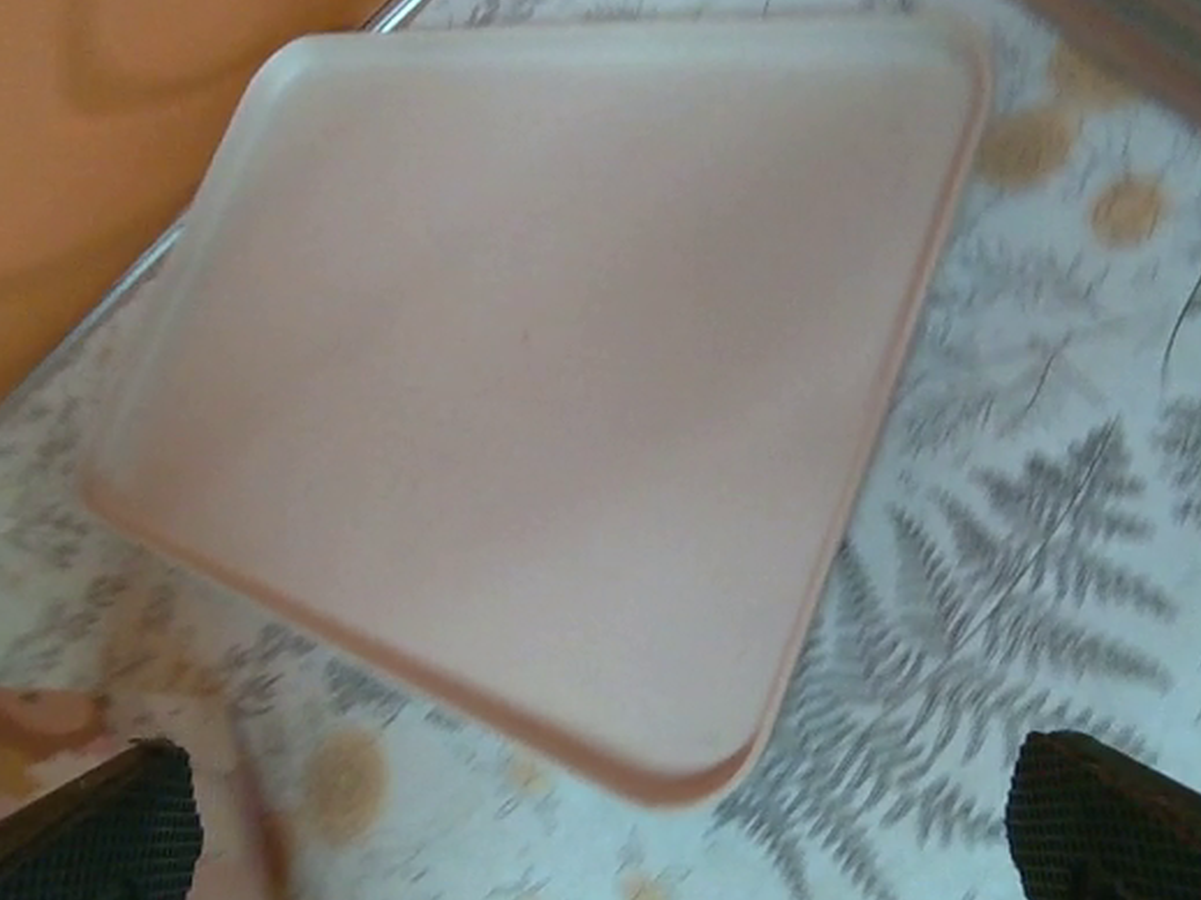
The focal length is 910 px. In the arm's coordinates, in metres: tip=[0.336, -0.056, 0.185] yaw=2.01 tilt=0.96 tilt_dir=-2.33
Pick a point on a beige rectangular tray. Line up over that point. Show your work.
Beige rectangular tray: at (538, 382)
Spot straight below the gripper: (906, 825)
Error right in the picture ≈ -0.113 m
Error up in the picture ≈ 0.160 m
Picture right, in the arm's axes = (cos(yaw), sin(yaw)) = (cos(2.01), sin(2.01)) = (-0.425, 0.905)
Picture up, in the arm's axes = (-sin(yaw), cos(yaw)) = (-0.905, -0.425)
Move = error right * picture right + error up * picture up = -0.113 * (-0.425, 0.905) + 0.160 * (-0.905, -0.425) = (-0.097, -0.170) m
Goal = tip + move = (0.336, -0.056) + (-0.097, -0.170) = (0.239, -0.226) m
Length of the move = sqrt((-0.097)^2 + (-0.170)^2) = 0.196 m
Lined up to begin with (within 0.02 m)? 0.196 >= 0.02, so no
